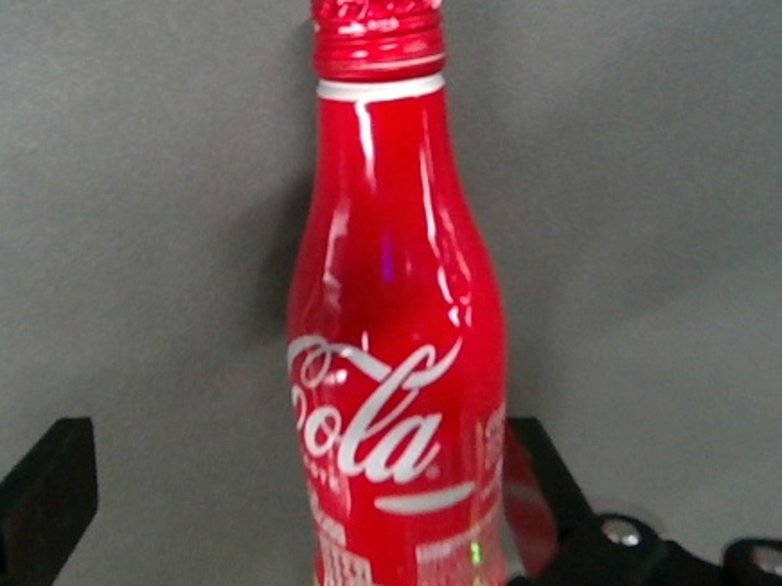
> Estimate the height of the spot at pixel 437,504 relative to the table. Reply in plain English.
Its height is 5.0 centimetres.
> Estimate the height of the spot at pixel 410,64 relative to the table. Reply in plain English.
It's 4.0 centimetres up.
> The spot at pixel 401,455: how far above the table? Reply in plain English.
It's 5.1 centimetres up.
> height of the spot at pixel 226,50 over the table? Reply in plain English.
It's 0.0 centimetres up.
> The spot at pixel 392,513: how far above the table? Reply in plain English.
Its height is 5.0 centimetres.
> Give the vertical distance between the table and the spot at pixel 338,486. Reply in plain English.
Its height is 4.6 centimetres.
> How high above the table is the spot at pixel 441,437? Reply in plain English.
Its height is 5.0 centimetres.
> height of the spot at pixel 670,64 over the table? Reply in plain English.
It's 0.0 centimetres up.
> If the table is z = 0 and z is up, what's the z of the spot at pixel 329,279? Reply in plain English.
It's 4.1 centimetres up.
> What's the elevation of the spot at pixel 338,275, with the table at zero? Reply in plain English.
It's 4.2 centimetres up.
